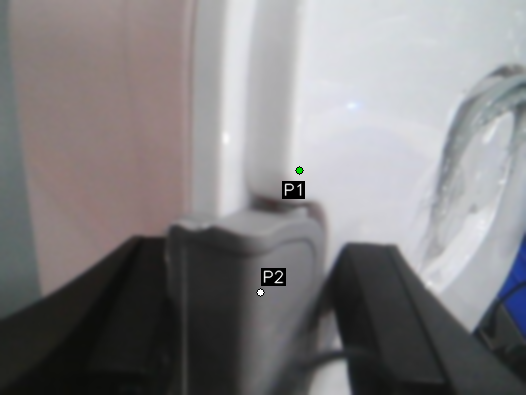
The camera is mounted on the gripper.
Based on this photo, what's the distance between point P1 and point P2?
About 2.7 cm.

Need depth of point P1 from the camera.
About 10.3 cm.

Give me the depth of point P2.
About 9.2 cm.

